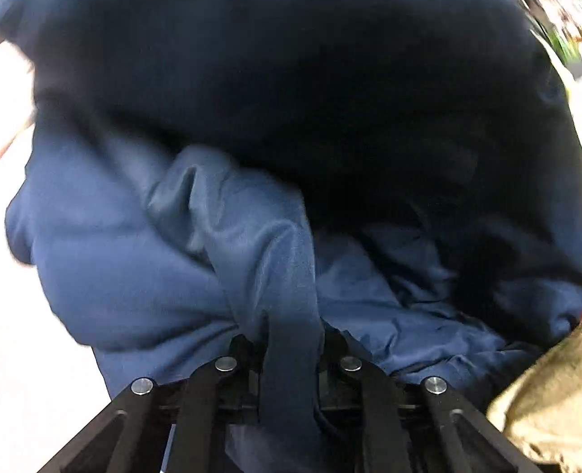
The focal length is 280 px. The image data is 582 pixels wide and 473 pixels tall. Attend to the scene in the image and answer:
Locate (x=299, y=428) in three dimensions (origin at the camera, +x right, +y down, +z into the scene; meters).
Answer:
(0.003, 0.062, 0.074)

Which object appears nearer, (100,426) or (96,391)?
(100,426)

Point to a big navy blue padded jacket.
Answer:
[291, 117]

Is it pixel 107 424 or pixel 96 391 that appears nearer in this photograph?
pixel 107 424

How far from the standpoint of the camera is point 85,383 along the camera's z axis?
17.3 centimetres

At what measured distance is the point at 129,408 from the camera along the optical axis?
5.5 centimetres

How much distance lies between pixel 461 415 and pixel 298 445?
0.052m

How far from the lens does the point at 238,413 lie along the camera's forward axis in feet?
0.217

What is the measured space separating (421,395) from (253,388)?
50 mm

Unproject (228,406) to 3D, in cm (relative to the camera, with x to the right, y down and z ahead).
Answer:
(-1.8, 4.8, 6.6)

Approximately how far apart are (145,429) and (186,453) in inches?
0.66

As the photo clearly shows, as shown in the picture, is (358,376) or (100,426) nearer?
(100,426)

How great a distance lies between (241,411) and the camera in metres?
0.066

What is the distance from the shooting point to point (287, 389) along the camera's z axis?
8.0 cm

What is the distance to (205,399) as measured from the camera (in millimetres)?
63

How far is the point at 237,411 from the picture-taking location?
66 millimetres

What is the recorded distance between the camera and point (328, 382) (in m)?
0.077

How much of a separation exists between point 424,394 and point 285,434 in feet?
0.150
